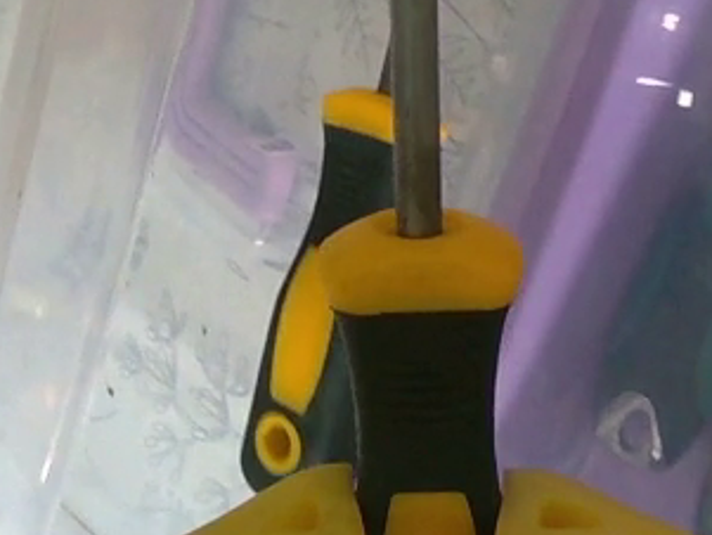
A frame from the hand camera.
| d_depth(pixel (x=36, y=185), the screwdriver near (x=415, y=325)) | 22.3 cm. |
| d_depth(pixel (x=225, y=436), pixel (x=696, y=157)) | 8.6 cm. |
| d_depth(pixel (x=128, y=287), pixel (x=384, y=31)) | 6.3 cm. |
